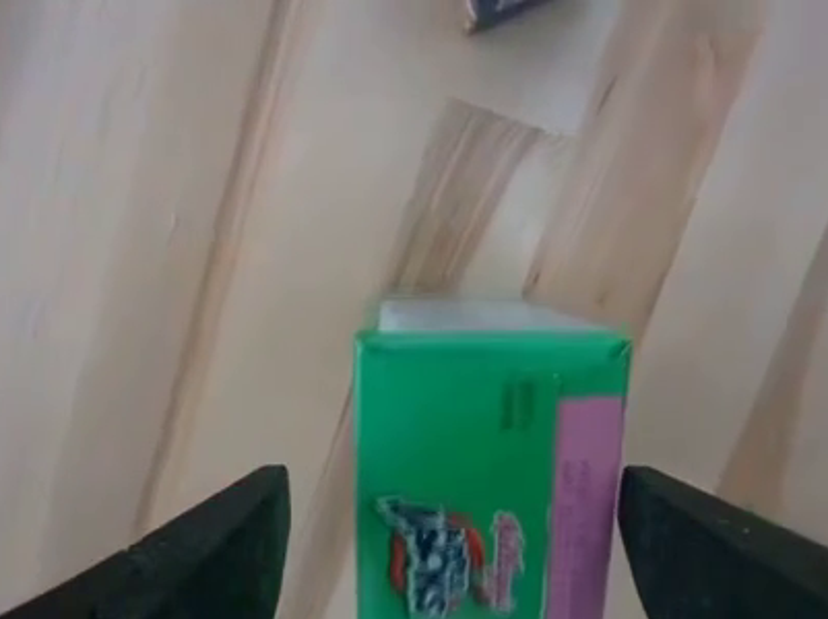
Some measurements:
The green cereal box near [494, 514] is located 8 mm from the end effector's fingertips.
